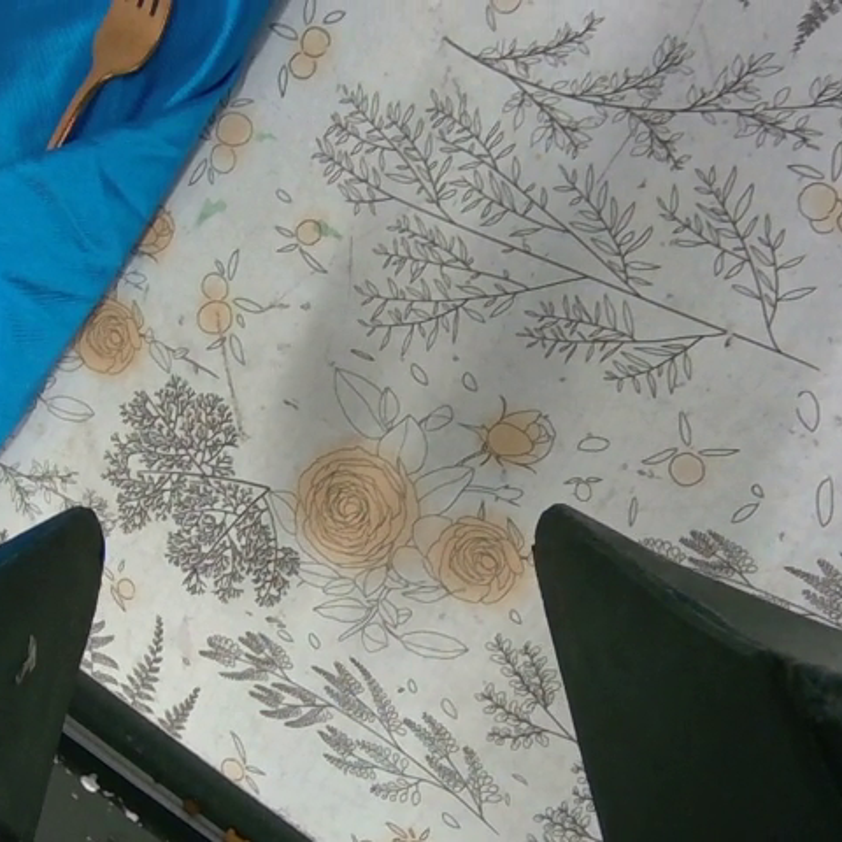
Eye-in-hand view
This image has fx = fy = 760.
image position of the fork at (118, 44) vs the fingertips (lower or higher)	Higher
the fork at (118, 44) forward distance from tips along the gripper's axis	17 cm
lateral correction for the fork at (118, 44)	Left
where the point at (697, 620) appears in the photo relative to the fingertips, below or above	Below
